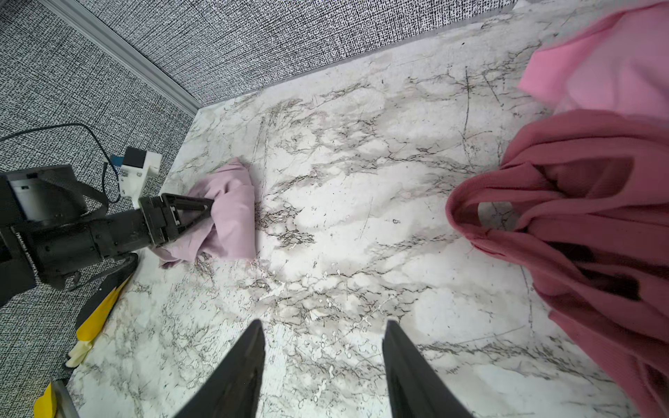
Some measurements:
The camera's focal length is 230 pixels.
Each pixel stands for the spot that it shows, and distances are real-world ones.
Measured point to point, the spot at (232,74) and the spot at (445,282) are 25.4 inches apart.
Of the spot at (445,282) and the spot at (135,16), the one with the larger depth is the spot at (135,16).
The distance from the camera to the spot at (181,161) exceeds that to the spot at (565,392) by 18.5 inches.
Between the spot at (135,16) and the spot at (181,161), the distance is 12.2 inches.
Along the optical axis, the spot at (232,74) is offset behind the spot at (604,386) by 17.6 inches.
